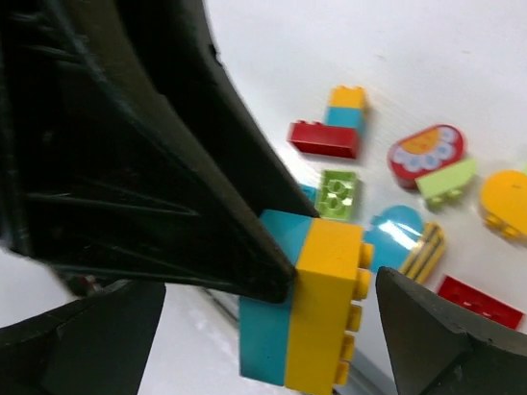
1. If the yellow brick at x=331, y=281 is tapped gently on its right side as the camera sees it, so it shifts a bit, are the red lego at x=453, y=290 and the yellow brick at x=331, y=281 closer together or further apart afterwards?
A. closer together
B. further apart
B. further apart
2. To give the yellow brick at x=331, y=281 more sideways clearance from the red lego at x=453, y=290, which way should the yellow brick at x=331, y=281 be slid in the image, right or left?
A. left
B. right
A. left
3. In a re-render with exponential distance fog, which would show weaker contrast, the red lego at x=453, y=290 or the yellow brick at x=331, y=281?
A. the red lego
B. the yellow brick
A. the red lego
